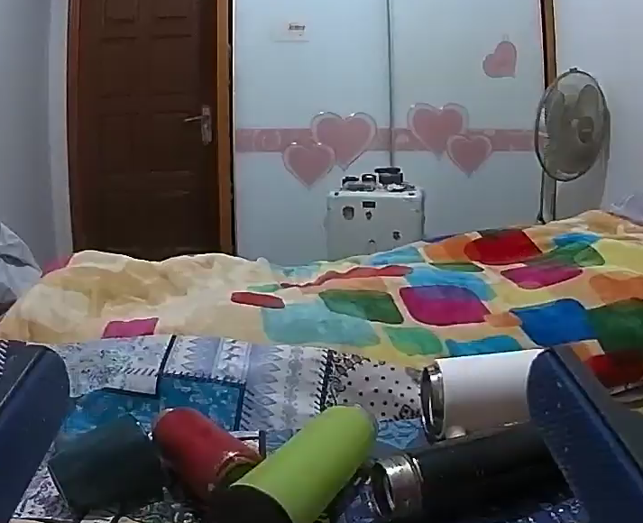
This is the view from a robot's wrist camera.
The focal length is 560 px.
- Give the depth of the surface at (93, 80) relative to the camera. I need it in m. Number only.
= 2.68
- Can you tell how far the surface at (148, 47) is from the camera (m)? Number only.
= 2.68
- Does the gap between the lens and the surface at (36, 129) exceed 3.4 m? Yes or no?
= no
